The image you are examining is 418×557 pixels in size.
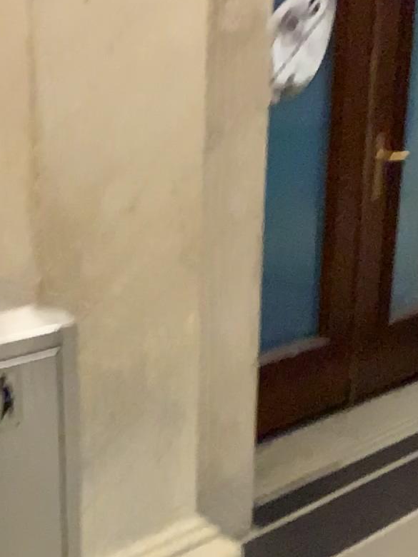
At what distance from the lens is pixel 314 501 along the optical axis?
376cm

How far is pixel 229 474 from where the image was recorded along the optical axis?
11.1 ft

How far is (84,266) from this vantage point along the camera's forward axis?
8.19ft

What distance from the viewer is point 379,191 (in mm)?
4807

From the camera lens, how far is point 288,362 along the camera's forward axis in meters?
4.51

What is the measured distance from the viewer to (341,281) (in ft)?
15.3

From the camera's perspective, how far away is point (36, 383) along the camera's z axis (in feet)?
6.08

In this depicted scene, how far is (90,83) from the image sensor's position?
244 cm

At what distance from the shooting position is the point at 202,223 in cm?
310
